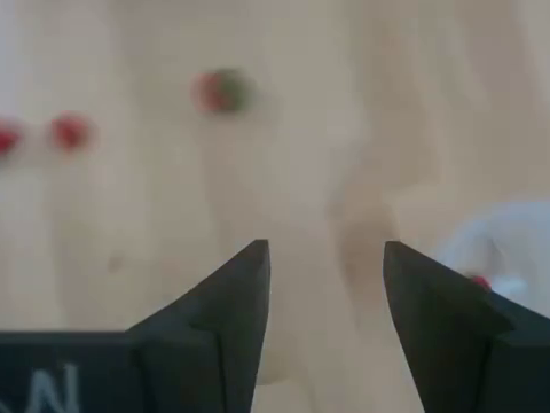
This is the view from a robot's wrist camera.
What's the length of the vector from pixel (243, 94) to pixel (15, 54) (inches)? 8.6 inches
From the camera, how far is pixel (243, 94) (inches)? 12.2 inches
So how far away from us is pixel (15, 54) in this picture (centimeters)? 34.3 centimeters
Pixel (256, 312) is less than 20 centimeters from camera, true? yes
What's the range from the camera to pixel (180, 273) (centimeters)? 29.9 centimeters
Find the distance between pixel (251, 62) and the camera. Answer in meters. 0.313 meters
